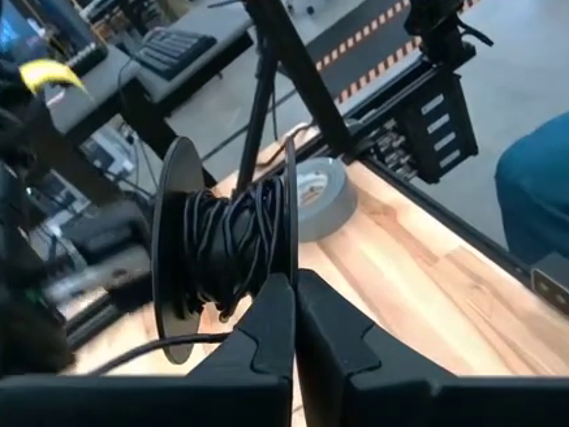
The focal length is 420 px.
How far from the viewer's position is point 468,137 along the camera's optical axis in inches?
32.15

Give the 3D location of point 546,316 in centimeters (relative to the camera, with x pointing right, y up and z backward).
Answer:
(25.2, -10.0, -42.0)

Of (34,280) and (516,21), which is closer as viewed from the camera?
(34,280)

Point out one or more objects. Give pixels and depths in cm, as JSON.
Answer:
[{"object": "flat black disc", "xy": [173, 261], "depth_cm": 12.8}]

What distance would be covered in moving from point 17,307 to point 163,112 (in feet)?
3.05

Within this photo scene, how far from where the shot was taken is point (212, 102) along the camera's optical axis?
3348 mm

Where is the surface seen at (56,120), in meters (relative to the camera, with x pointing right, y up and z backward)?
(-0.574, 0.235, -1.024)

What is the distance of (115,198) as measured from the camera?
642 millimetres

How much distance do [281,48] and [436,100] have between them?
0.31m

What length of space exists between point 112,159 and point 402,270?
6.002ft

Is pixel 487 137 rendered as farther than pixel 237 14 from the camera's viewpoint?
Yes

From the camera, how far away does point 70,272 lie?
0.18 metres

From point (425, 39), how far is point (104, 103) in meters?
0.69

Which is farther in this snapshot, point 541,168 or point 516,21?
point 516,21

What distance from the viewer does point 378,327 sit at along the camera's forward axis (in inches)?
2.95

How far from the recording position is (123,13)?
10.329 feet

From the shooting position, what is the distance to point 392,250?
56.2cm

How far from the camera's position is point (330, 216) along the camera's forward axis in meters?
0.62
